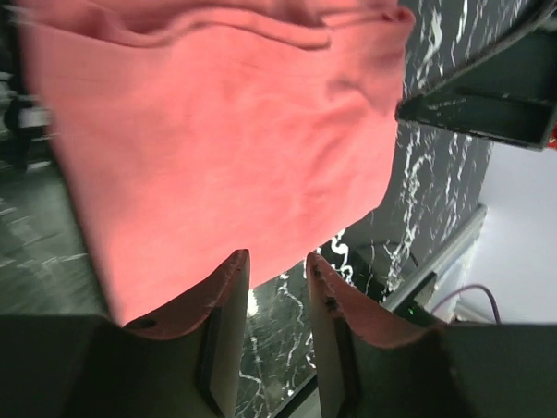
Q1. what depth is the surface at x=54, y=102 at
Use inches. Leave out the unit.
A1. 5.5

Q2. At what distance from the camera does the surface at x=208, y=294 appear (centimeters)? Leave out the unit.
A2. 9.5

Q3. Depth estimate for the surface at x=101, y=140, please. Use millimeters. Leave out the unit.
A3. 157

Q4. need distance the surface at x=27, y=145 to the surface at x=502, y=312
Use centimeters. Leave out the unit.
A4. 93.7

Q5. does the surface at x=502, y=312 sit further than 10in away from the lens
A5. yes

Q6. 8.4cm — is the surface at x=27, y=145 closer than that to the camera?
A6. no

